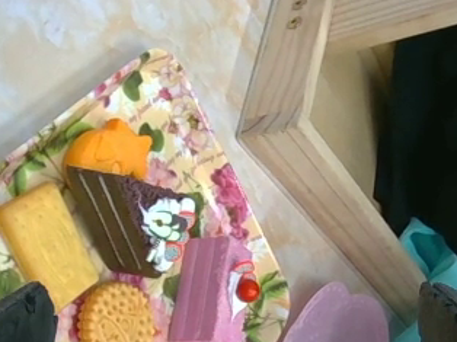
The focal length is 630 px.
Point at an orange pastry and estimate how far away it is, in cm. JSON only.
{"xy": [109, 149], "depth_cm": 32.4}
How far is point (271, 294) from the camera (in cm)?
45.8
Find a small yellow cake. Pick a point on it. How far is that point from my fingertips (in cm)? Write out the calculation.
Where the fingertips would meet: pixel (234, 297), depth ≈ 14.9 cm
Small yellow cake: pixel (32, 219), depth ≈ 28.7 cm
Forward = object depth - fingertip depth = 28.7 - 14.9 = 13.8 cm
Right of the fingertips ≈ -9.2 cm
Down from the fingertips ≈ -1.8 cm
Distance = √(forward² + right² + down²) = √(13.8² + (-9.2)² + (-1.8)²) = 16.7 cm
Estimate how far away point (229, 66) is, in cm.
46.0
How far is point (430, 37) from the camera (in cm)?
63.1
